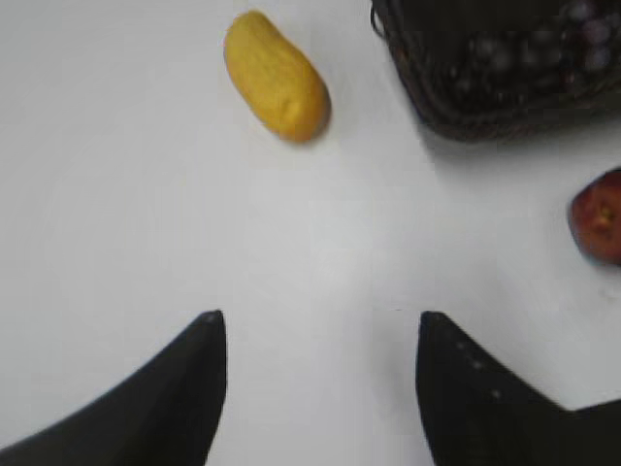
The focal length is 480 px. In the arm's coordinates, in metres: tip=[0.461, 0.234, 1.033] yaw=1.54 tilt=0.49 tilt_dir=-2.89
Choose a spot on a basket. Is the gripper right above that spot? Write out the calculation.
Basket: pixel (456, 120)
Where the gripper would land: (363, 290)
Offset right in the image ≈ 0.061 m
Offset up in the image ≈ 0.109 m
Image right, in the arm's axes = (cos(yaw), sin(yaw)) = (cos(1.54), sin(1.54)) = (0.031, 1.000)
Image up, in the arm's axes = (-sin(yaw), cos(yaw)) = (-1.000, 0.031)
Move = offset right × image right + offset up × image up = 0.061 × (0.031, 1.000) + 0.109 × (-1.000, 0.031) = (-0.107, 0.064) m
Target = tip + move = (0.461, 0.234) + (-0.107, 0.064) = (0.354, 0.298) m
Distance to move = √((-0.107)² + 0.064²) = 0.125 m
Lined up (within 0.02 m)? 0.125 ≥ 0.02, so no
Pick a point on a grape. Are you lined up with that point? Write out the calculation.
Grape: pixel (529, 49)
Where the gripper would land: (363, 290)
Offset right in the image ≈ 0.125 m
Offset up in the image ≈ 0.184 m
Image right, in the arm's axes = (cos(yaw), sin(yaw)) = (cos(1.54), sin(1.54)) = (0.031, 1.000)
Image up, in the arm's axes = (-sin(yaw), cos(yaw)) = (-1.000, 0.031)
Move = offset right × image right + offset up × image up = 0.125 × (0.031, 1.000) + 0.184 × (-1.000, 0.031) = (-0.180, 0.131) m
Target = tip + move = (0.461, 0.234) + (-0.180, 0.131) = (0.281, 0.365) m
Distance to move = √((-0.180)² + 0.131²) = 0.223 m
Lined up (within 0.02 m)? 0.223 ≥ 0.02, so no
